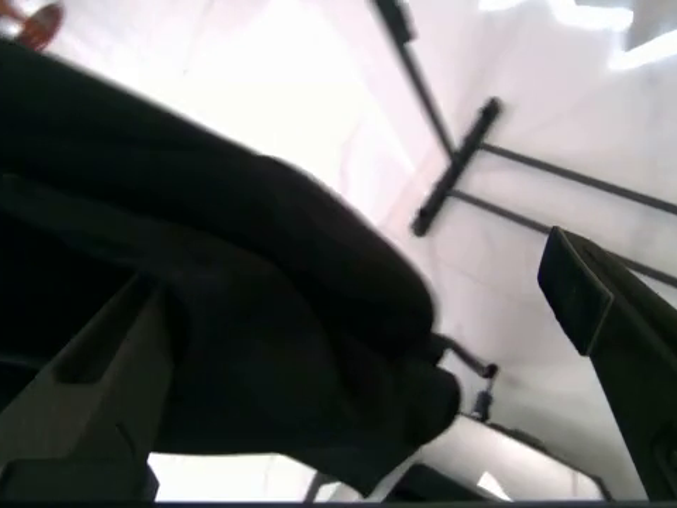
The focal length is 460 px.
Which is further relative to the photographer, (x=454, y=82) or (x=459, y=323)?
(x=454, y=82)

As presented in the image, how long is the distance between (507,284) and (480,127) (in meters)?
0.404

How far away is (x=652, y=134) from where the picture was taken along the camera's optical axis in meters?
0.971

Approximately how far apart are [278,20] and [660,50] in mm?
1173

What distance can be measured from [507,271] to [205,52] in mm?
1407

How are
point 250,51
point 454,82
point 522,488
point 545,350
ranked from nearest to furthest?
point 522,488 < point 545,350 < point 454,82 < point 250,51

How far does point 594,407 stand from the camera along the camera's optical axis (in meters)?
0.866

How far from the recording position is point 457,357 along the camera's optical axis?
100.0 cm

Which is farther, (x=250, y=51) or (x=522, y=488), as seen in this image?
(x=250, y=51)

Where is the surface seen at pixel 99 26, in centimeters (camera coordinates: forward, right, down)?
(218.4, -116.4, -111.0)

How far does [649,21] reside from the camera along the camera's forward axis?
1.002 meters

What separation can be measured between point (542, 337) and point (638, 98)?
1.907 ft

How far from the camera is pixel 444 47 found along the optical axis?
4.124 ft

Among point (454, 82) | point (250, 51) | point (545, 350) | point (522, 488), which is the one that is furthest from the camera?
point (250, 51)

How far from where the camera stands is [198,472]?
1192mm

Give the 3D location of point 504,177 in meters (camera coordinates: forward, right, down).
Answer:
(1.089, 0.398, -0.185)

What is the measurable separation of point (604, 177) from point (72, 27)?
2.557 m

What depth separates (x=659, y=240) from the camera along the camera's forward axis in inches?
35.97

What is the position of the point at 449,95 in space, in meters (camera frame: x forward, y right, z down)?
(1.214, 0.296, -0.425)

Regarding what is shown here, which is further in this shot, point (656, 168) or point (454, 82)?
point (454, 82)

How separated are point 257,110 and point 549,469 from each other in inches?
51.23

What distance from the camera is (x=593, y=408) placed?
2.845 feet

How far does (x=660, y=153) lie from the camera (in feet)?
3.133
